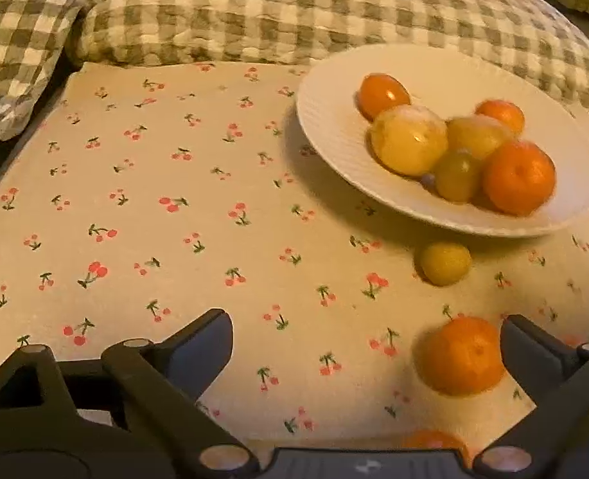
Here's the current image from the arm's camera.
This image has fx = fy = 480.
In this photo, of the point at (257, 63) and the point at (65, 101), the more distant one is the point at (257, 63).
The z-distance from the camera to the cherry-print cloth at (137, 219) is 0.271 meters.
The range from the camera to the small yellow-green fruit at (446, 262) is 0.245 meters.
Relative to the camera, the orange mandarin at (462, 364) sits at a depth of 0.196 meters.
The white plate at (446, 65) appears at a camera distance of 0.359 meters.
From the viewpoint of this photo, the point at (113, 303) is 0.232 meters away.
A straight line from the white plate at (446, 65) to the small yellow-green fruit at (446, 262) would be 0.197 meters long.
Of the point at (103, 58) and the point at (451, 205), the one nearer the lens is the point at (451, 205).
